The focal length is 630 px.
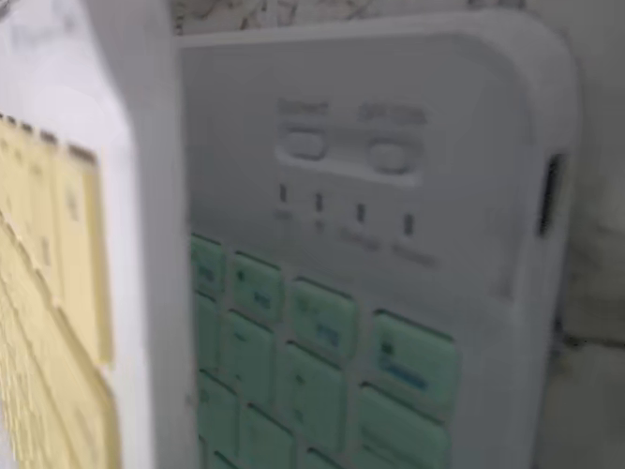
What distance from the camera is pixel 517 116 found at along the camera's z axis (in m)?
0.093

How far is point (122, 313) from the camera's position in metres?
0.056

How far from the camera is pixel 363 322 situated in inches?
4.49

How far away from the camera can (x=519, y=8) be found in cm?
9.3

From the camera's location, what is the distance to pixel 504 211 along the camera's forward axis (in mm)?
96

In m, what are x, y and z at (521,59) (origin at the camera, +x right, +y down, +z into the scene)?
(0.024, -0.020, 0.092)

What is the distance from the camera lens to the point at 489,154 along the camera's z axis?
0.096 meters

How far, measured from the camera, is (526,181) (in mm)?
94

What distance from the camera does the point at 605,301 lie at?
92mm

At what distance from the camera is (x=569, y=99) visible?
90 millimetres
